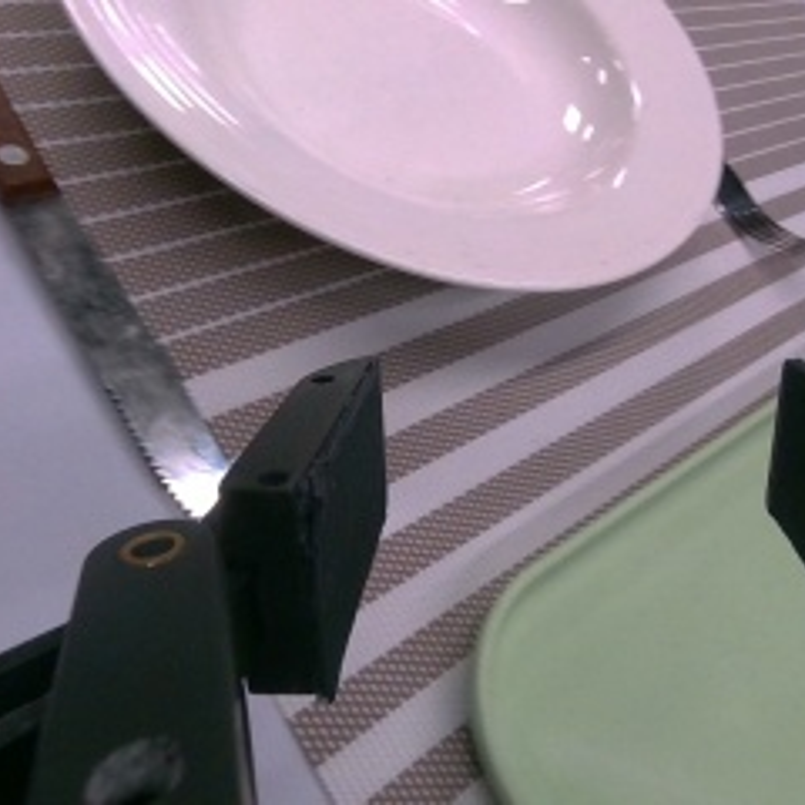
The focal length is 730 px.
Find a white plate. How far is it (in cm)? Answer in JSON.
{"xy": [417, 115], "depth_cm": 24.1}
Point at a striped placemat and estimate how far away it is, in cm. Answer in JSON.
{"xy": [602, 367], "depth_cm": 23.5}
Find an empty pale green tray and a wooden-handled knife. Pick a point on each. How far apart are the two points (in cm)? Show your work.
Empty pale green tray: at (736, 669), depth ≈ 19.9 cm
Wooden-handled knife: at (48, 216), depth ≈ 17.8 cm
Offset in the image plane ≈ 21.3 cm
Depth offset = 19.9 − 17.8 = 2.1 cm
Total distance = √(offset in the image plane² + depth offset²) = √(21.3² + 2.1²) = 21.4 cm
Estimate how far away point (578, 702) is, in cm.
17.6
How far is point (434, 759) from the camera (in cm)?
16.0
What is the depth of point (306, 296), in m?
0.201
